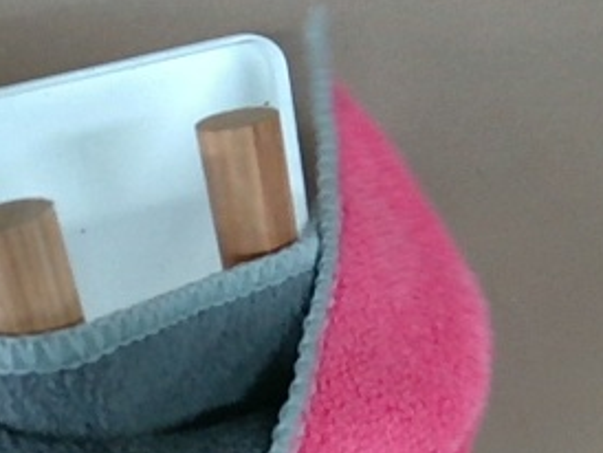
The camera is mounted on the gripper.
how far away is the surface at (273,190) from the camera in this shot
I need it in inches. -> Approx. 6.0 inches
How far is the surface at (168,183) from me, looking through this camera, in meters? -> Approx. 0.250 meters
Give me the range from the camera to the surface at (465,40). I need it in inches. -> Approx. 10.4 inches
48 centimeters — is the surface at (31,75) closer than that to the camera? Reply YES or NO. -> YES
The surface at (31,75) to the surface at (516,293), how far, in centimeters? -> Approx. 16.9 centimeters
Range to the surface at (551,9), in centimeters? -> Approx. 26.7 centimeters
